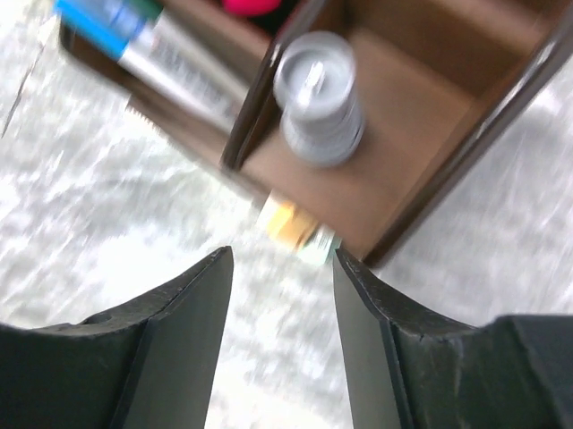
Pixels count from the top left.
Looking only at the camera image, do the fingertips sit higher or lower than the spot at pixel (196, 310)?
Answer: higher
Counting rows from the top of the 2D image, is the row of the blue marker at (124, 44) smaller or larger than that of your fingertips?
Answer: smaller
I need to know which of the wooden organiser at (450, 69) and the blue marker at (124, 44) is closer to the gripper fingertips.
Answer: the wooden organiser
